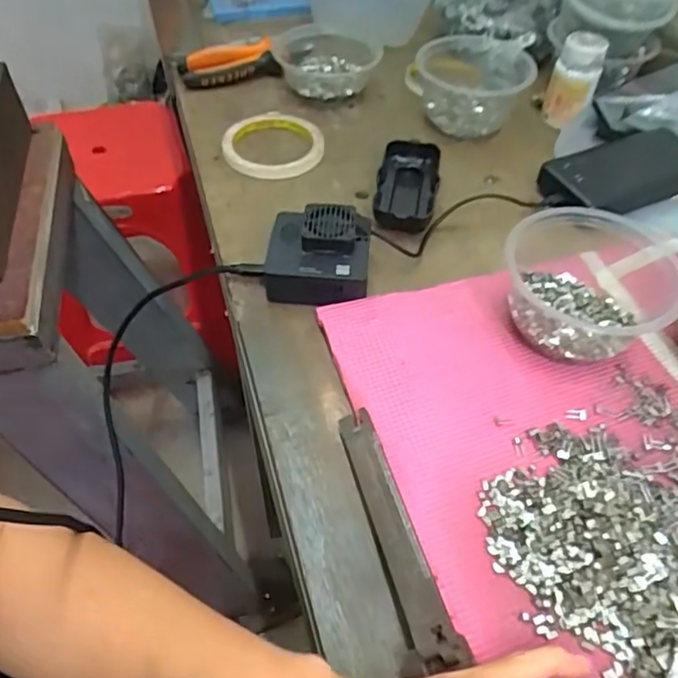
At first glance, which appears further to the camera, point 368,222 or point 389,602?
point 368,222

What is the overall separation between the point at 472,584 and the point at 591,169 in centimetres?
37.9

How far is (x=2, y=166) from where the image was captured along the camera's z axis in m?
0.684

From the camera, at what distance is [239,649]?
274 mm

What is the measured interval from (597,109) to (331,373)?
1.381 feet

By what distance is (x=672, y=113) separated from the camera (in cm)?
57.8

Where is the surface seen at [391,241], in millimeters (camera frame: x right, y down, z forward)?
(43, -81, 492)

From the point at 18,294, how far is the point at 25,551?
294mm

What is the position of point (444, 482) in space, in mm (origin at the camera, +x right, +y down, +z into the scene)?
(64, 87, 362)

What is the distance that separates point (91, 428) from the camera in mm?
611

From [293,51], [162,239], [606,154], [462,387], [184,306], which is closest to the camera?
[462,387]

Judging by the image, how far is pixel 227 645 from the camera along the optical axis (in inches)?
10.85

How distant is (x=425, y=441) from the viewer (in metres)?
0.384

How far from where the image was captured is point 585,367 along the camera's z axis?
41.5 cm

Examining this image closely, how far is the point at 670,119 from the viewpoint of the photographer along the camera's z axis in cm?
57.8

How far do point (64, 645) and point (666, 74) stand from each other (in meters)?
0.711

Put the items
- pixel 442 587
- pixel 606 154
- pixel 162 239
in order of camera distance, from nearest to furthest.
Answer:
pixel 442 587, pixel 606 154, pixel 162 239

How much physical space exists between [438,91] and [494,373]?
1.135 feet

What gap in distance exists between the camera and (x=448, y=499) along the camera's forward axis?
0.356m

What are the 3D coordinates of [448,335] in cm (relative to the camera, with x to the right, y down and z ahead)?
(7.8, -0.2, 42.6)

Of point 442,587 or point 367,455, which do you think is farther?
point 367,455

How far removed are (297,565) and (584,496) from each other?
6.75 inches

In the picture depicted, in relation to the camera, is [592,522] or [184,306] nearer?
[592,522]
